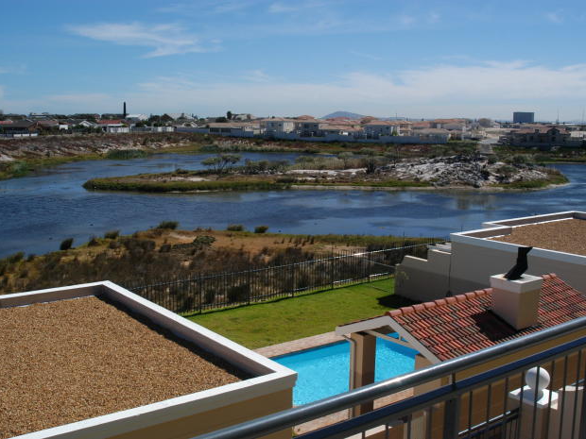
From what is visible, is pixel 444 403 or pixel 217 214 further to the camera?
pixel 217 214

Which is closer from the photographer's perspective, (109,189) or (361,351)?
(361,351)

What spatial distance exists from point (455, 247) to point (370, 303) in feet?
10.8

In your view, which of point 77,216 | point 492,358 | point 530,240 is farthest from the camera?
point 77,216

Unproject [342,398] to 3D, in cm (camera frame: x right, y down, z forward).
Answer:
(17, 61, 211)

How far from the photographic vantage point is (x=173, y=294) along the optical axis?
1996 cm

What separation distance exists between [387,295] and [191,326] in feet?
42.9

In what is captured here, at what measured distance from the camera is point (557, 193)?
62.0 meters

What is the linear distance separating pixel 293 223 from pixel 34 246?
16.4 m

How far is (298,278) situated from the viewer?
22601mm

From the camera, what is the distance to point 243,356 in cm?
792

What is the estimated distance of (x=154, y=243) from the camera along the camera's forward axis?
3142cm

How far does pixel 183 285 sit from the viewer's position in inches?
814

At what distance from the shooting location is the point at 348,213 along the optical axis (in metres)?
46.5

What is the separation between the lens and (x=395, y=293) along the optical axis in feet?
69.8

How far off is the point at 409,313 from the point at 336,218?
34.2 meters

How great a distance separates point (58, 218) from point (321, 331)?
30.2 meters

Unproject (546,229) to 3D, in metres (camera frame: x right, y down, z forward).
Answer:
(8.32, 0.34, 20.51)

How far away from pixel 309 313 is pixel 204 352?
10.8 metres

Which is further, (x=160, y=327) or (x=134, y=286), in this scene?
(x=134, y=286)

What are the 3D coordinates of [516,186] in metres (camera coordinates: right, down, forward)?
(23.54, -3.48, 65.84)

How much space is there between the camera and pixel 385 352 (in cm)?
1625

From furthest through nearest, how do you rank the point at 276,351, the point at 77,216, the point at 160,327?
the point at 77,216, the point at 276,351, the point at 160,327
